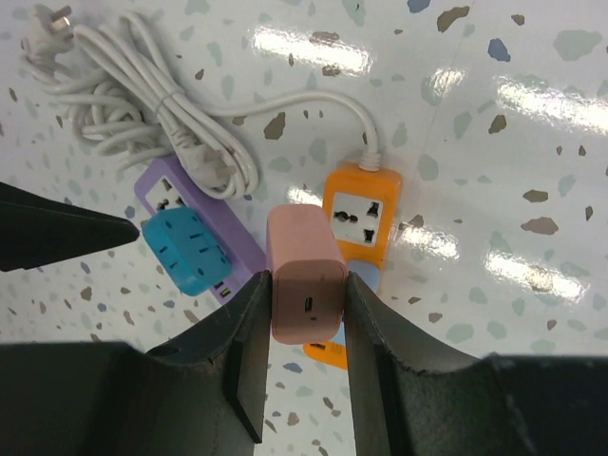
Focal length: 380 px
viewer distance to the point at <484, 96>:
23.0cm
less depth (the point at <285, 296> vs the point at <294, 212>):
The point at <285, 296>
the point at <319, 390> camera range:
35.9cm
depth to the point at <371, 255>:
25.9cm
